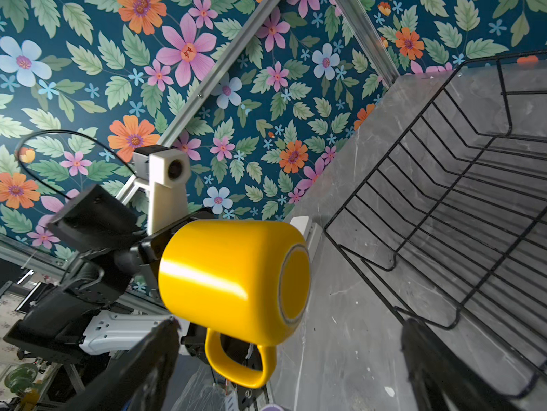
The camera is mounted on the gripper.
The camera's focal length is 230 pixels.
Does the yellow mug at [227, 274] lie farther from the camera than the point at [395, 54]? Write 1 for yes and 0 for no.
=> 0
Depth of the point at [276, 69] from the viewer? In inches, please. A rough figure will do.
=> 25 inches.
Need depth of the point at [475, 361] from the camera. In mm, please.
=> 249 millimetres.
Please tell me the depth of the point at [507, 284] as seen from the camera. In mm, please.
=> 258 millimetres.
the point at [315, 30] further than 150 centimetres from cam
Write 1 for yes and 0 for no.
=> 0
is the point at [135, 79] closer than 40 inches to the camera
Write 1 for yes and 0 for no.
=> 1
